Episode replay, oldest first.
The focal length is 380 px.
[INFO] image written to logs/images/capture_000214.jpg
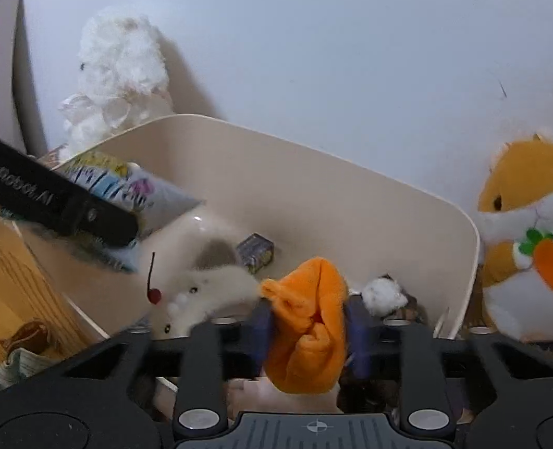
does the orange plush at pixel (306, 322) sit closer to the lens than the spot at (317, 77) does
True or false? True.
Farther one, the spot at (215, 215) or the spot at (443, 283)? The spot at (215, 215).
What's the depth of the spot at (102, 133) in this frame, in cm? 33.6 centimetres.
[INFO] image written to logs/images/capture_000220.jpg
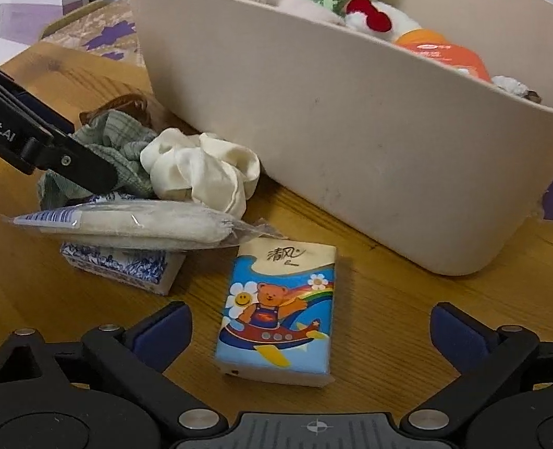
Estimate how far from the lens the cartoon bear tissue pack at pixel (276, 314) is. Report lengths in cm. 15.6 centimetres.
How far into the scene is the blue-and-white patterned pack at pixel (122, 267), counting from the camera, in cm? 17.5 centimetres.
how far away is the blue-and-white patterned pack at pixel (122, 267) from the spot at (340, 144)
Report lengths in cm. 11.5 centimetres.
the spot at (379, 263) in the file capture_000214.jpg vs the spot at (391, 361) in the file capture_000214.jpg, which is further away The spot at (379, 263) in the file capture_000214.jpg.
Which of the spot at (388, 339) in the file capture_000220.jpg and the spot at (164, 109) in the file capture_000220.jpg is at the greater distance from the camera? The spot at (164, 109) in the file capture_000220.jpg.
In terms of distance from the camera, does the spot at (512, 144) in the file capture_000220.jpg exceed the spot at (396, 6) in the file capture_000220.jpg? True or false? False.
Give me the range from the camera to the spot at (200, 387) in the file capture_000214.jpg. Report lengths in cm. 6.9 centimetres.
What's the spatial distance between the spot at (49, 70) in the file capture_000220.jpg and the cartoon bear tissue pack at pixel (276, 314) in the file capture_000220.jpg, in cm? 38.2 centimetres.
